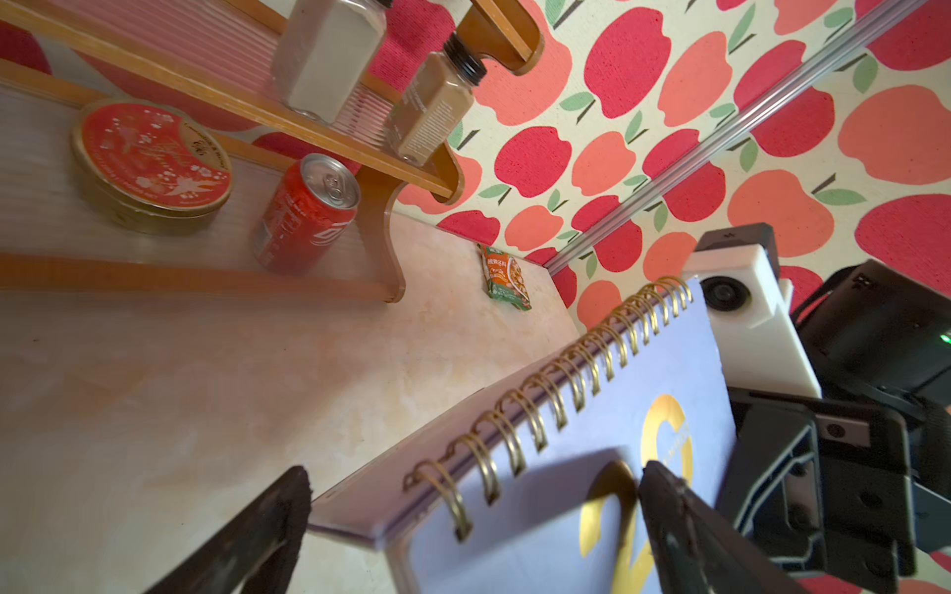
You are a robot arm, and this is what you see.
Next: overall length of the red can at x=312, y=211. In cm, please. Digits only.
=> 11.8
